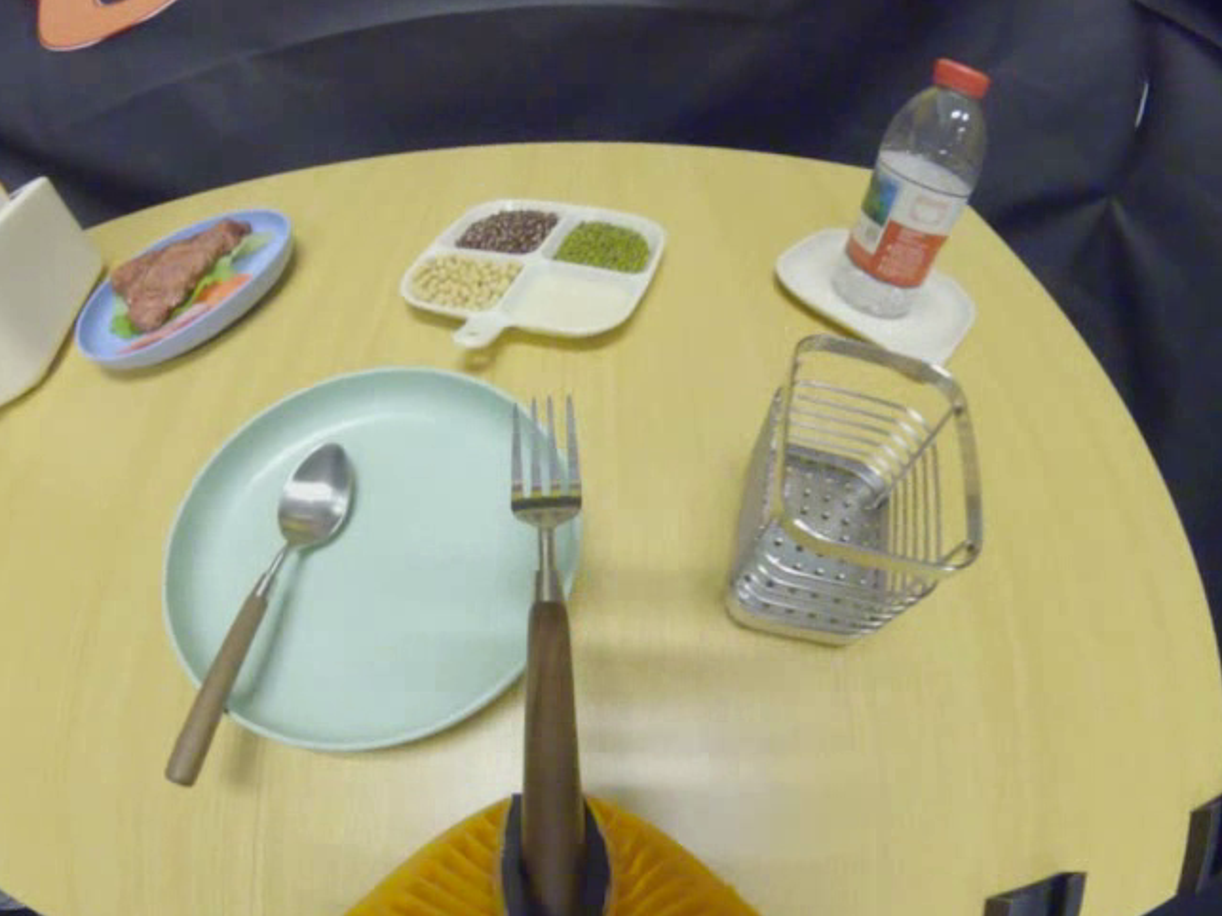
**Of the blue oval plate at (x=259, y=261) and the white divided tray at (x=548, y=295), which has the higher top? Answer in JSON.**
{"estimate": "blue oval plate"}

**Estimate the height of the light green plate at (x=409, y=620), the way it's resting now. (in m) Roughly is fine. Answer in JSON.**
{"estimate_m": 0.03}

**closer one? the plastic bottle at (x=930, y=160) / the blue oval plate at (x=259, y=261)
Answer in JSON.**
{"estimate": "plastic bottle"}

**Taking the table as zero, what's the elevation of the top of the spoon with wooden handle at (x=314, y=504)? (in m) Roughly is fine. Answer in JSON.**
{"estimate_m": 0.05}

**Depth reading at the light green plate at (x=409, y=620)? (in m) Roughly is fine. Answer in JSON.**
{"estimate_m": 0.27}

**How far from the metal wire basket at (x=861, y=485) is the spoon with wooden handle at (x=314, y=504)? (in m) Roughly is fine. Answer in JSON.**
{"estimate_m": 0.27}

